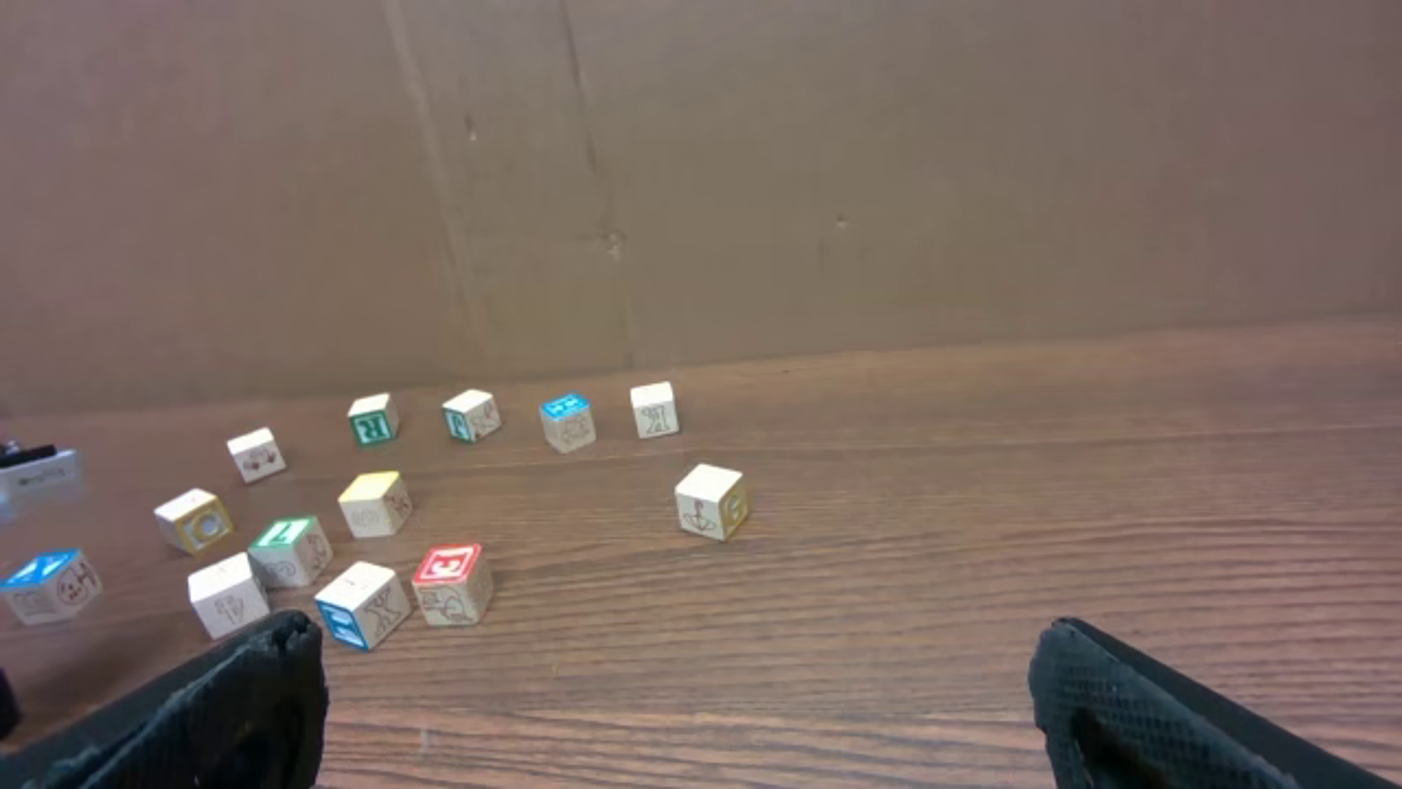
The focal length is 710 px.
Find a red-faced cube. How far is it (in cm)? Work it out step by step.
Location: (454, 573)
Opposite edges: (449, 545), (455, 624)
Span in the image = √((455 - 449)² + (624 - 545)²) = 79 px
Physical span ≈ 4.1 cm
Depth = focal length · physical span / span in the image = 710 · 4.1 / 79 = 36.8 cm
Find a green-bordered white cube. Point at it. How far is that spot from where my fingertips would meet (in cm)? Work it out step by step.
Where the fingertips would meet: pixel (693, 652), depth ≈ 9.5 cm
Green-bordered white cube: pixel (290, 551), depth ≈ 41.8 cm
Forward = object depth - fingertip depth = 41.8 - 9.5 = 32.3 cm
Right of the fingertips ≈ -23.9 cm
Down from the fingertips ≈ 6.0 cm
Straight-line distance = √(forward² + right² + down²) = √(32.3² + (-23.9)² + 6.0²) = 40.6 cm
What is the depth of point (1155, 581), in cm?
33.2
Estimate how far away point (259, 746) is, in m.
0.082
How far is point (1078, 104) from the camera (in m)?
0.518
